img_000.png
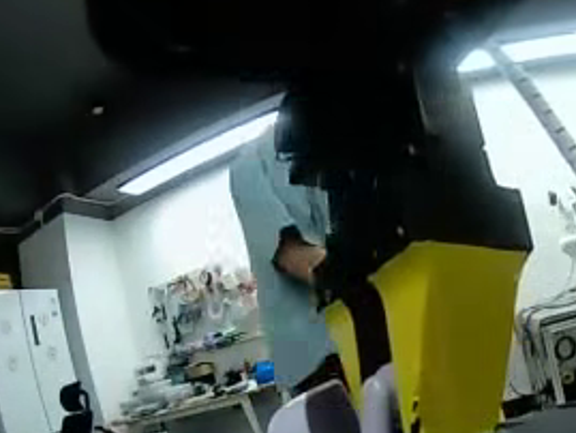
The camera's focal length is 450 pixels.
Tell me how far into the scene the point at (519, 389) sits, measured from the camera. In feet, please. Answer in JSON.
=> {"result_ft": 8.5}
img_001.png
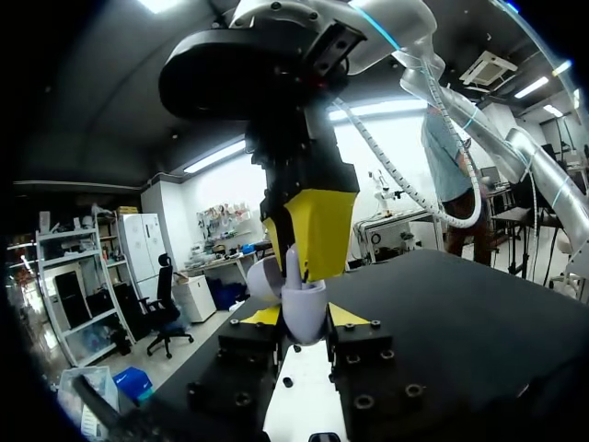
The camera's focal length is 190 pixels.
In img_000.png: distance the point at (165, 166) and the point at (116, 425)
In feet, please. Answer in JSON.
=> {"result_ft": 6.3}
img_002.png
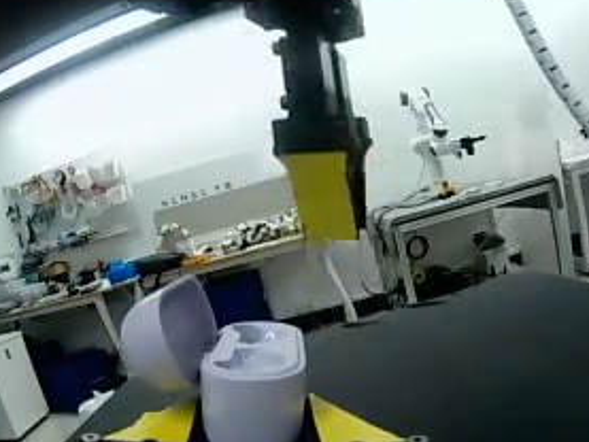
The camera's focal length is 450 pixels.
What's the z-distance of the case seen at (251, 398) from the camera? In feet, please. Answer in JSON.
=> {"result_ft": 0.3}
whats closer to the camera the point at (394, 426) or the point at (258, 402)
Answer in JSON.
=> {"result": "point at (258, 402)"}
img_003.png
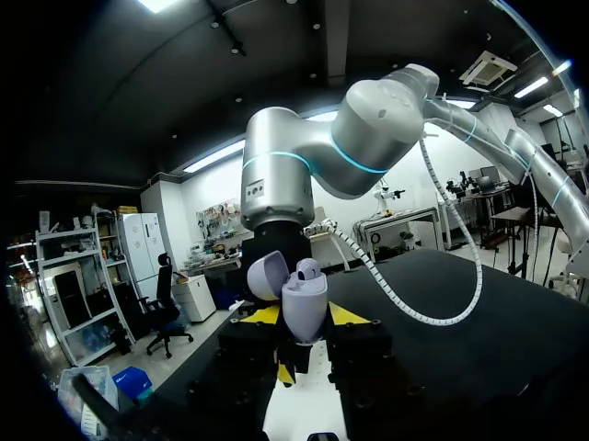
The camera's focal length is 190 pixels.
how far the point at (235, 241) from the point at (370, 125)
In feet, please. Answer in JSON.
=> {"result_ft": 11.1}
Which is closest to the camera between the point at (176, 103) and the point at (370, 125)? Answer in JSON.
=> {"result": "point at (370, 125)"}
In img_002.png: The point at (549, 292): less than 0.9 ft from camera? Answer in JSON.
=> {"result": false}
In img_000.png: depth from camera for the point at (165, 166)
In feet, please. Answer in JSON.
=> {"result_ft": 11.2}
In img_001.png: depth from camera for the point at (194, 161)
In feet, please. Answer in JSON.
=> {"result_ft": 9.4}
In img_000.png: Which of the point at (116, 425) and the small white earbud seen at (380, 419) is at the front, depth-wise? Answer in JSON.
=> {"result": "small white earbud seen at (380, 419)"}
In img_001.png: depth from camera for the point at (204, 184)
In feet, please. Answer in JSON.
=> {"result_ft": 11.1}
